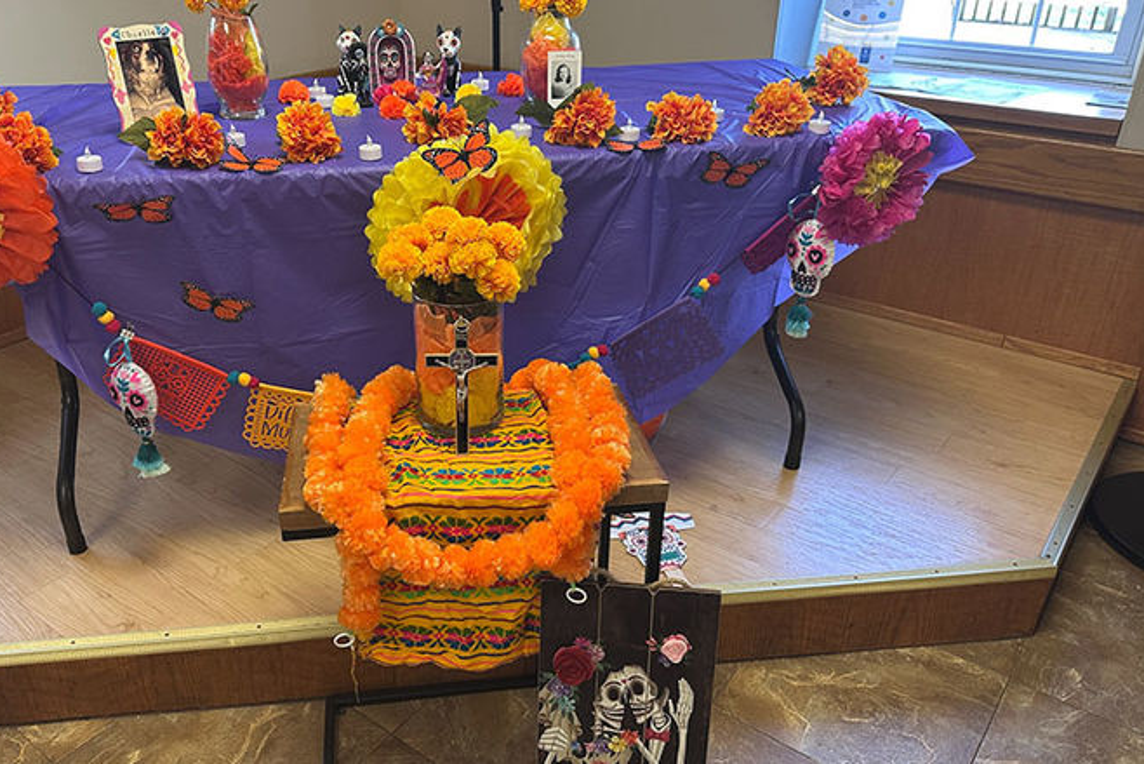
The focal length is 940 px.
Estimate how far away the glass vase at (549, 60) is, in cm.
206.1
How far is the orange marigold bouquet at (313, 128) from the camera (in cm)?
172.9
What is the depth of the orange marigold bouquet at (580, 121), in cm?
182.8
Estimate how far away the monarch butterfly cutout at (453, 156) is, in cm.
133.6
